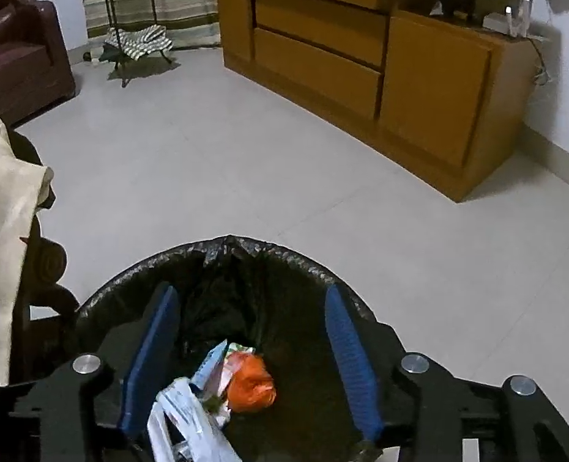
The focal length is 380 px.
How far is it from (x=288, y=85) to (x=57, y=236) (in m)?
1.048

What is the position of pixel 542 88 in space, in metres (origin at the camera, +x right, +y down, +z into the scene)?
(0.983, -0.502, 1.099)

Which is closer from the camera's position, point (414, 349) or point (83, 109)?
point (414, 349)

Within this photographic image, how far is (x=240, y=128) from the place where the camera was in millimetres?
1377

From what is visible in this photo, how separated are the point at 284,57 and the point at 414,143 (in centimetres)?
64.6

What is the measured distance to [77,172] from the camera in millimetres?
1204

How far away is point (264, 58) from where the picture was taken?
1491mm

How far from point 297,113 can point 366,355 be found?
145.4 cm

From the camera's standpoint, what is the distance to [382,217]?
3.419 feet

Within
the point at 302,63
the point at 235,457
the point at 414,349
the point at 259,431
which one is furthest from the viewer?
the point at 302,63

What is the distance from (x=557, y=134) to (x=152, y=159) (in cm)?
152.4

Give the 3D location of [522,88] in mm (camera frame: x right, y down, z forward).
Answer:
(773, -428, 968)

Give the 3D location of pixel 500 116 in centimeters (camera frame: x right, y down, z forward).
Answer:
(64.3, -31.9, 94.6)

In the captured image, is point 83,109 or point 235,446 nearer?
point 235,446

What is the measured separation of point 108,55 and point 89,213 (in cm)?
111.2

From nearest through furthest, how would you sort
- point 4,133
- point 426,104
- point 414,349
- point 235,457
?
point 235,457, point 4,133, point 414,349, point 426,104

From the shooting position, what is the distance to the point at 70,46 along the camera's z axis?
1.925m

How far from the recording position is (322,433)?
0.771 ft

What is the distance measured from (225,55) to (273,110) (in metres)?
0.528

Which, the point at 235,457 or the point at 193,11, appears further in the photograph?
the point at 193,11

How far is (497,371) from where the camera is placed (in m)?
0.699

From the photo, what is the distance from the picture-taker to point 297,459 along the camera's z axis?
0.225 metres

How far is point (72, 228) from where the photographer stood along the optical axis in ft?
3.289
